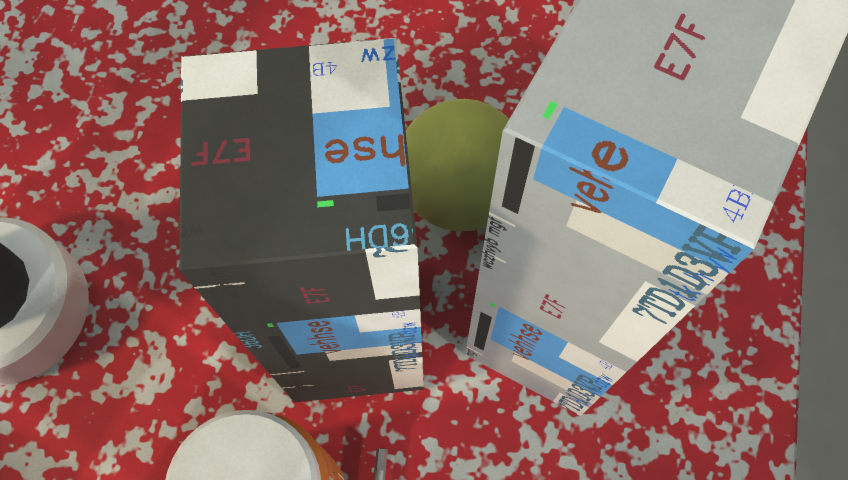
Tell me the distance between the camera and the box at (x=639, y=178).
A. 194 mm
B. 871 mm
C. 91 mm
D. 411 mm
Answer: A
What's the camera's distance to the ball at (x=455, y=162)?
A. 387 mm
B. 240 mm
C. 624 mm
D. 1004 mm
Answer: A
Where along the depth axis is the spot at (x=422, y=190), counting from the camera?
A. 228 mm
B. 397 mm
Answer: B
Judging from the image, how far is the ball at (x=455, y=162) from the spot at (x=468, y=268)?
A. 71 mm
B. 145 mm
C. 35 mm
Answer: A
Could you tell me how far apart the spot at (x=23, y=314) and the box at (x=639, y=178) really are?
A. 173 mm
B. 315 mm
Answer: B
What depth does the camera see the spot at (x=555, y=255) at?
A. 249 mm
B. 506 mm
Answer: A
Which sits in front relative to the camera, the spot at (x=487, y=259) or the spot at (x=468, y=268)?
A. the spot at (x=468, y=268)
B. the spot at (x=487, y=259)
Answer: B
